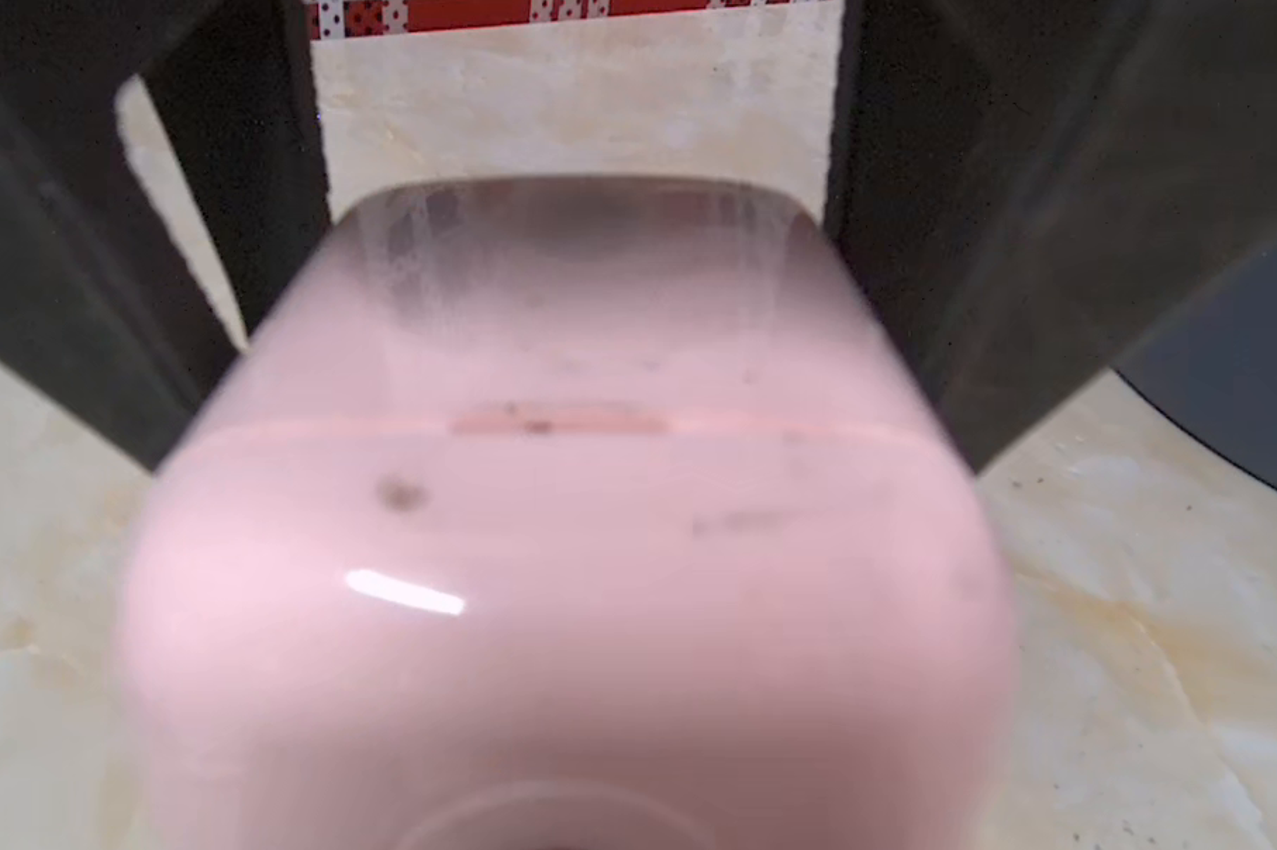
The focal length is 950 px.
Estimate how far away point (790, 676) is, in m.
0.05
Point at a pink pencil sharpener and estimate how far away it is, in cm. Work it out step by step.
Position in the image: (572, 646)
Opposite edges: (133, 712), (1003, 712)
Apparent size = 1003 − 133 = 870 px
Actual size ≈ 4.6 cm
Distance from the camera = focal length × actual size ÷ apparent size = 950 × 4.6 ÷ 870 = 5.0 cm
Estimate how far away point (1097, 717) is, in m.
0.20
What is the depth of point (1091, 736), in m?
0.19
